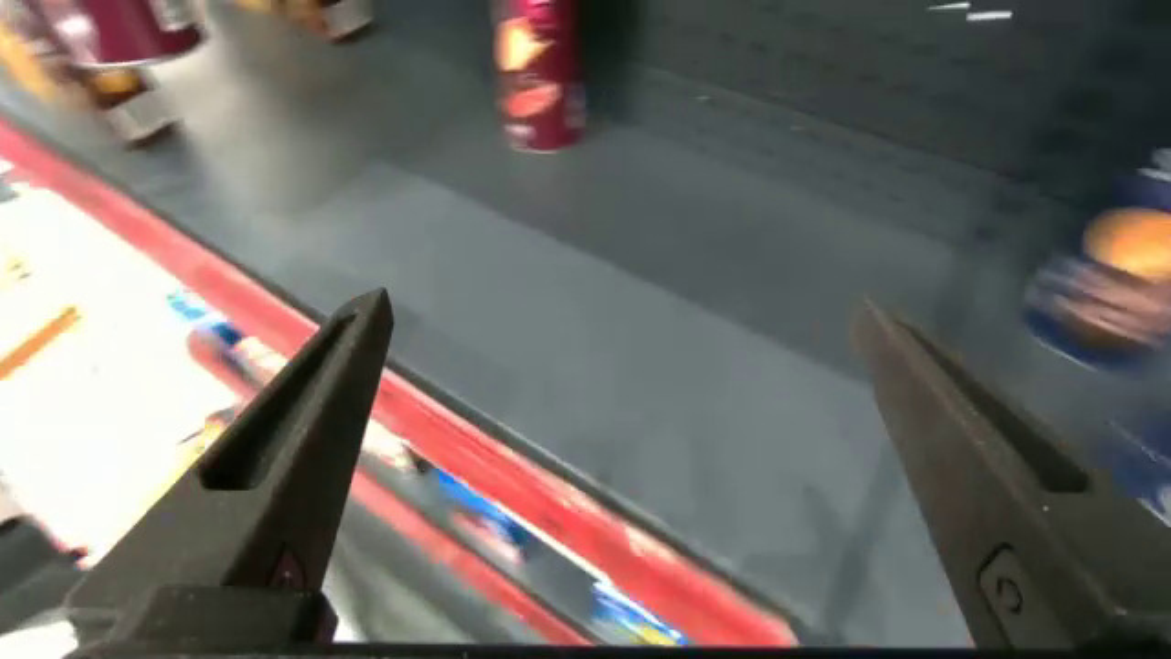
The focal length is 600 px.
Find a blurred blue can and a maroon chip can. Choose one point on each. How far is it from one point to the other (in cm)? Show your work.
Blurred blue can: pixel (1098, 301), depth ≈ 33.8 cm
Maroon chip can: pixel (538, 74), depth ≈ 42.0 cm
Gap across the image ≈ 36.2 cm
Depth gap = 42.0 - 33.8 = 8.2 cm
Straight-line distance = √(gap across the image² + depth gap²) = √(36.2² + 8.2²) = 37.1 cm
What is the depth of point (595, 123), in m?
0.453
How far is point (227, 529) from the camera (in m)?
0.069
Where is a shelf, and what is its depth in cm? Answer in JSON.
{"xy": [696, 238], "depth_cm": 38.9}
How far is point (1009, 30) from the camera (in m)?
0.310
